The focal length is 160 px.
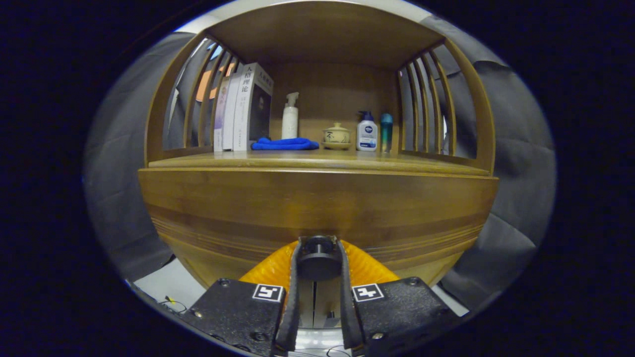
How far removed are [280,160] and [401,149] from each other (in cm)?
45.4

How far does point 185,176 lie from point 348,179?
0.168 m

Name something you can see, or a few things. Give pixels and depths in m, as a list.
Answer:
- folded blue cloth [285, 144]: 0.340 m
- white pump bottle [290, 119]: 0.413 m
- wooden countertop [347, 161]: 0.133 m
- teal bottle [386, 130]: 0.448 m
- white lotion bottle [367, 133]: 0.435 m
- round black drawer knob [318, 259]: 0.101 m

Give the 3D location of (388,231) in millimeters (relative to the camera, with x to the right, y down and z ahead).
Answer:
(67, 58, 144)

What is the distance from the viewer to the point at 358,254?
0.115 meters

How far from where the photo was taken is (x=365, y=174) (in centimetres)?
12.7

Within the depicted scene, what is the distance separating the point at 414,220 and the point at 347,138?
323 mm

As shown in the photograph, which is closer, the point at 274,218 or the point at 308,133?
the point at 274,218

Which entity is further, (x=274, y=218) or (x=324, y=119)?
(x=324, y=119)

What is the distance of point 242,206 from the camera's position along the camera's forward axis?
133 mm

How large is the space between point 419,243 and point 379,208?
0.088 metres

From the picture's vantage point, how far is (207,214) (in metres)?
0.136

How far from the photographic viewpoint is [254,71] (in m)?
0.264

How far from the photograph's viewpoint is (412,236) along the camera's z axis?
147 millimetres

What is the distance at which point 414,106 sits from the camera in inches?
13.46

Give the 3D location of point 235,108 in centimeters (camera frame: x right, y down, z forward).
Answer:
(-20.0, -19.4, 29.3)

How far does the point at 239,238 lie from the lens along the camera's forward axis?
143mm

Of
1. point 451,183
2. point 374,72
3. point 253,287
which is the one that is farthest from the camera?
point 374,72
